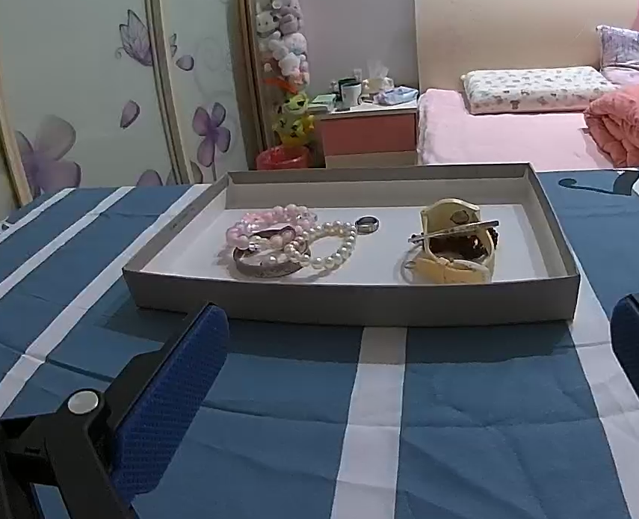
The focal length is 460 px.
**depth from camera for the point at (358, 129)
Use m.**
2.028 metres

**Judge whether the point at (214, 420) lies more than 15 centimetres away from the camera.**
Yes

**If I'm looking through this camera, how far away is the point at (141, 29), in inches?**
55.6 inches

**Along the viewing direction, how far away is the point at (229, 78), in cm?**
207.3 centimetres

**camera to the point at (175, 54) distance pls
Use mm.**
1597 millimetres

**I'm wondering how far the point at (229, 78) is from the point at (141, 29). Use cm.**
69.8 centimetres

